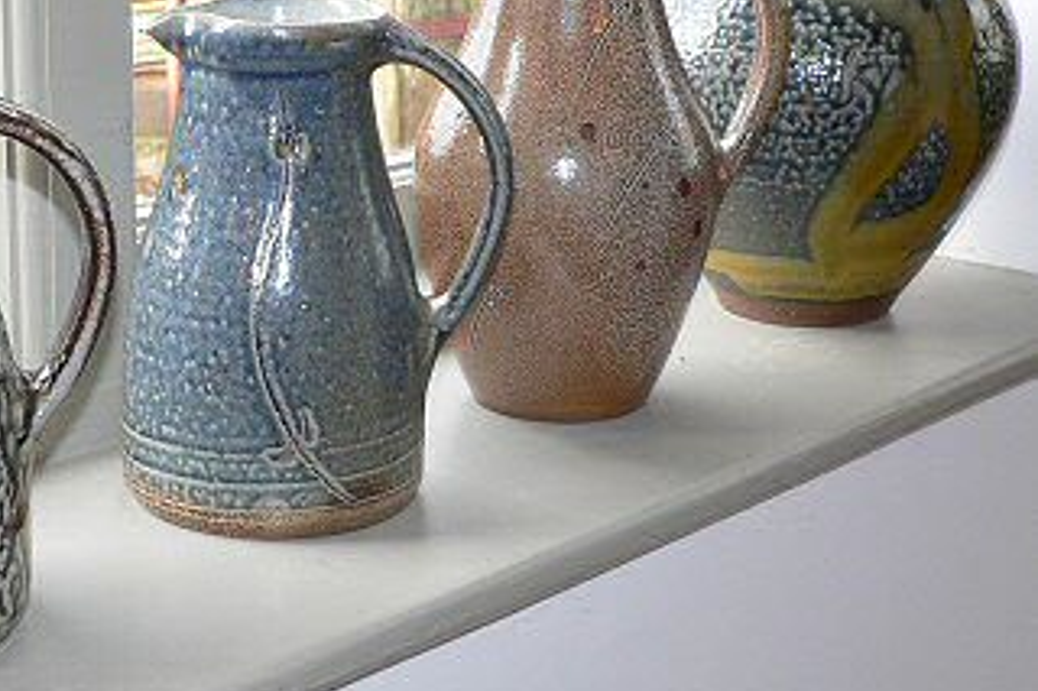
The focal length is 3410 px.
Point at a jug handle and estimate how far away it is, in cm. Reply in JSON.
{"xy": [92, 261], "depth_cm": 129.6}
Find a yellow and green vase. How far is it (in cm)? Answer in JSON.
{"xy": [848, 76], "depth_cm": 159.1}
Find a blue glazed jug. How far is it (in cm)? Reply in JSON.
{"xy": [290, 277], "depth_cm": 133.1}
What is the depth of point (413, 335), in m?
1.367
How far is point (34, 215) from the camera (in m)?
1.454
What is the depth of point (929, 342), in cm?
166.7
